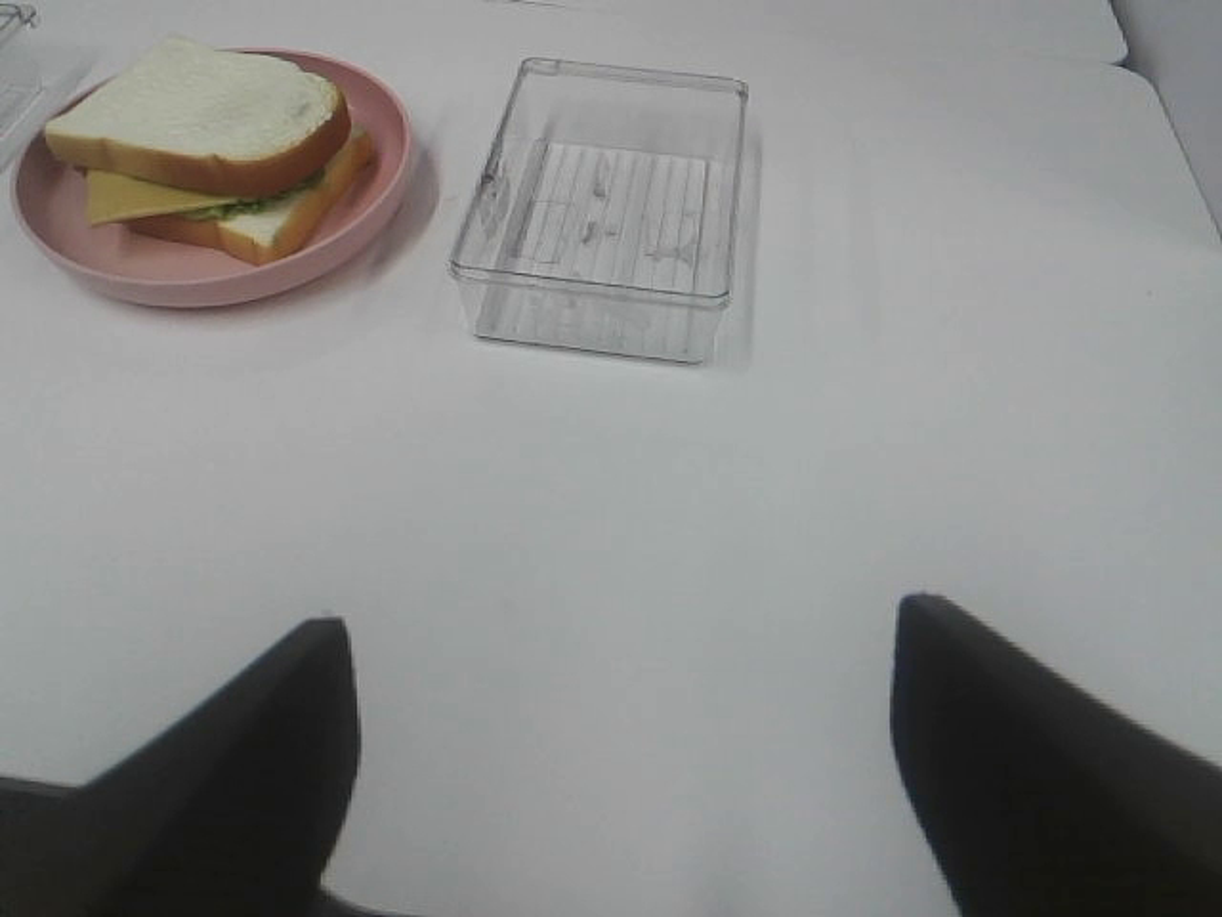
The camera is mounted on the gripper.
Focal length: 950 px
Would a ruler show the bread at x=201, y=119 as wider than 29 cm? no
How distant is the plate at x=117, y=262 from the bread at x=201, y=119? Roughly is fine. About 9 cm, straight-line.
Please report the distance between the lens and the plate. Roughly is fine. Its depth is about 49 cm.
